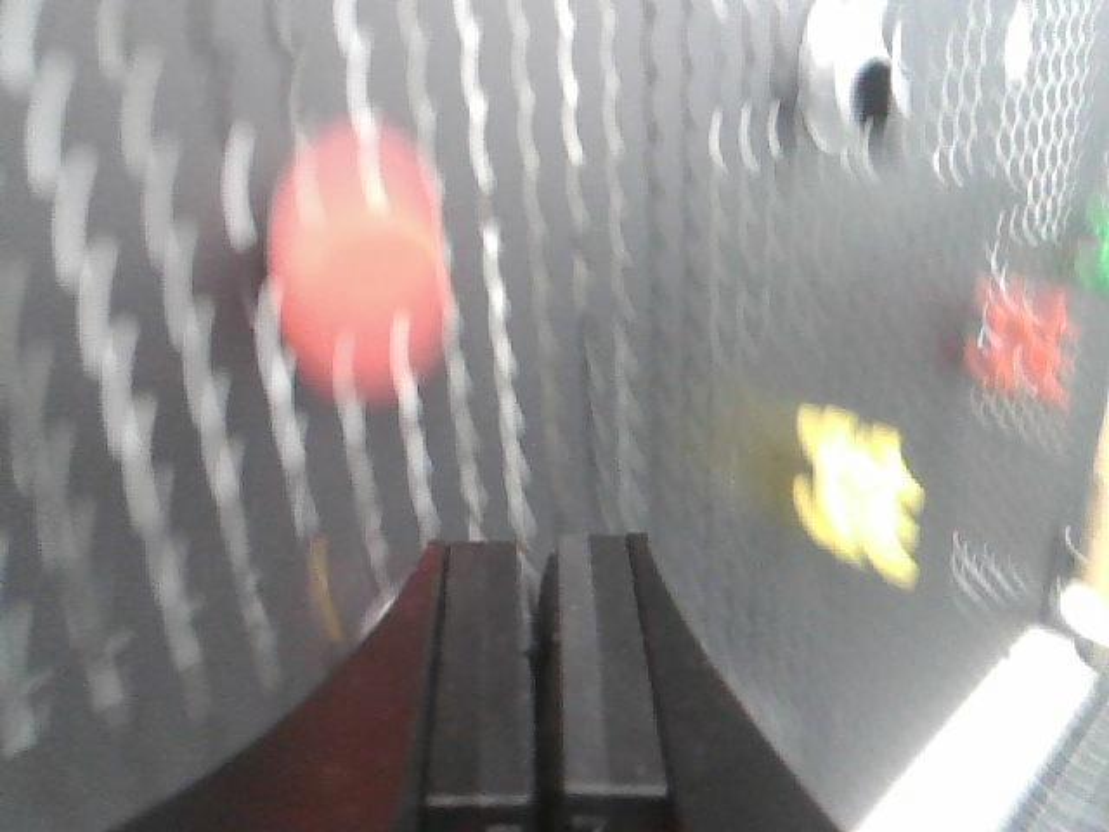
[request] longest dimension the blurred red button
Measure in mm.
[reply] 64 mm.
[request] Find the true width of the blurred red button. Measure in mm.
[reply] 37 mm.
